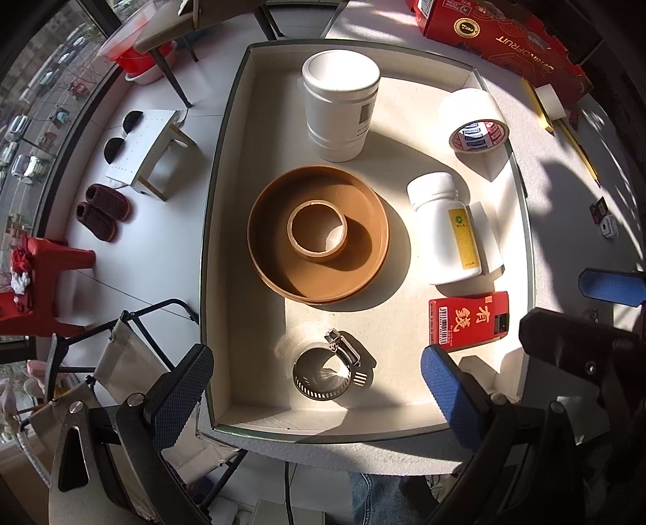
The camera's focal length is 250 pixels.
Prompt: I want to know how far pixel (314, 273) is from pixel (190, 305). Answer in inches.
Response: approx. 26.9 inches

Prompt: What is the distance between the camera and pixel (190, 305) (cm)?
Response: approx. 70.0 centimeters

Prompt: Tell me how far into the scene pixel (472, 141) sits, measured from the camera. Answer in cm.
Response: approx. 15.2 centimeters

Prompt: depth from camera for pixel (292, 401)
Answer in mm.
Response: approx. 148 millimeters

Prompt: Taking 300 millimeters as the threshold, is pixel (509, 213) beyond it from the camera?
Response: no

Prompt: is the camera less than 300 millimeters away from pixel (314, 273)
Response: yes

